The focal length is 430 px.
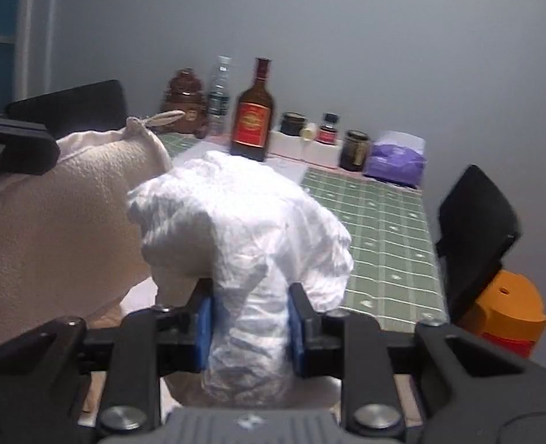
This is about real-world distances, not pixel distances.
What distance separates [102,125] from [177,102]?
0.223m

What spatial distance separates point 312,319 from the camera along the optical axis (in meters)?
0.106

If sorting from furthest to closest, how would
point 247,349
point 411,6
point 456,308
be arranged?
point 411,6 → point 456,308 → point 247,349

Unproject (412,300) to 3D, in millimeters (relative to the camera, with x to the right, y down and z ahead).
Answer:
(218, 125, 648)

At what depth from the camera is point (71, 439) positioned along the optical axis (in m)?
0.050

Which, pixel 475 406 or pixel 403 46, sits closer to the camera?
pixel 475 406

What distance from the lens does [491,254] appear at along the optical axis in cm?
65.1

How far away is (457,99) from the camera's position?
1063mm

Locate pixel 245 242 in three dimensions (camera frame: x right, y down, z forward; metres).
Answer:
(-0.008, 0.006, 0.128)

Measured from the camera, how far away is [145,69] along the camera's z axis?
3.972 feet

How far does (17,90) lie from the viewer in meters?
1.330

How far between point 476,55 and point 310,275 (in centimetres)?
110.9

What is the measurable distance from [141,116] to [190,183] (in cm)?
122.7

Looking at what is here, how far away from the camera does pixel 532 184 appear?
110.6cm

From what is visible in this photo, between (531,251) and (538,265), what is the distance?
6.5 centimetres

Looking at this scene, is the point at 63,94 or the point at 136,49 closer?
the point at 63,94

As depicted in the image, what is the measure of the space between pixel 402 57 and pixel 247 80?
43.4 centimetres

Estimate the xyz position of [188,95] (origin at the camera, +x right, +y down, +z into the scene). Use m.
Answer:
(-0.230, -0.344, 1.137)

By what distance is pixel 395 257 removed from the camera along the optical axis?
76.2 cm

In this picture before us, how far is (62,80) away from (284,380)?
1472mm

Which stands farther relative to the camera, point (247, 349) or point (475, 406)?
point (247, 349)

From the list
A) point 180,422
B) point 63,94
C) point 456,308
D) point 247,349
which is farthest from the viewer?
point 63,94

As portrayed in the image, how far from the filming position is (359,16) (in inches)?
40.59
